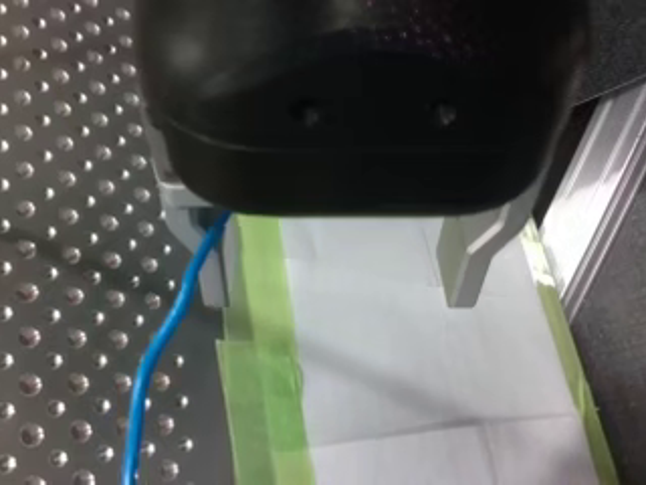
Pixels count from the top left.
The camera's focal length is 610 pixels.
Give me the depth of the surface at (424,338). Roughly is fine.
around 18 inches
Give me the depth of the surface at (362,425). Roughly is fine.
around 15 inches
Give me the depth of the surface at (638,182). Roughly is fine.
around 25 inches
